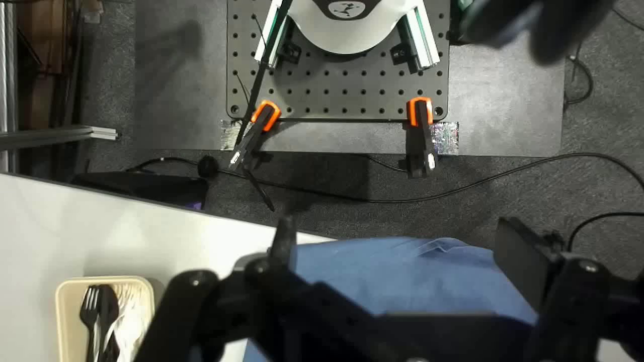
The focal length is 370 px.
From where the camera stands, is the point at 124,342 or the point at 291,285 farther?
the point at 124,342

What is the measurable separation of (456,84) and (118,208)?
0.582 metres

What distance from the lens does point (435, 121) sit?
0.564 m

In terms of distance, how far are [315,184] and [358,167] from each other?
0.171m

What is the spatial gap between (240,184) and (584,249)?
1.249 m

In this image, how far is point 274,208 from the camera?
1.403 meters

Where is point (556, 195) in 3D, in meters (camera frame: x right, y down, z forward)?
(0.812, 0.047, 1.287)

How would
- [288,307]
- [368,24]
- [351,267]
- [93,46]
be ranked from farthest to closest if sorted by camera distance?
[93,46] > [351,267] > [368,24] > [288,307]

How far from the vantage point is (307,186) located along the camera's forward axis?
4.540ft

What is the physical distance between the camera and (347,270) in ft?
1.904

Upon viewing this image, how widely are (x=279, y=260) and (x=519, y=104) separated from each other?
1.818ft

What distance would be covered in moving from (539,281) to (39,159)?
5.964ft

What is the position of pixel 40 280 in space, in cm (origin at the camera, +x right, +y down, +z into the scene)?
(-48.2, 16.9, 63.0)

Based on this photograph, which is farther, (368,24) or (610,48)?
(610,48)

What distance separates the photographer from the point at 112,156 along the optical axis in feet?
4.809

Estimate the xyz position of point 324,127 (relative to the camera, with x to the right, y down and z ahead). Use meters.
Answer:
(0.001, -0.085, 0.579)

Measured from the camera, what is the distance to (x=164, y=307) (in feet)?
0.315

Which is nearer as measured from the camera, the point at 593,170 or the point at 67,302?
the point at 67,302

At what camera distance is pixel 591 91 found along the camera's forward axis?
1.266 m

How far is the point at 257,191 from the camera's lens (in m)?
1.413

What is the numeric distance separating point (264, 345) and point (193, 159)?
1.397m

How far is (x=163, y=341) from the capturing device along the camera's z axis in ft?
0.280

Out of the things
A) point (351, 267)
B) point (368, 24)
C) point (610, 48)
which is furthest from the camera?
point (610, 48)
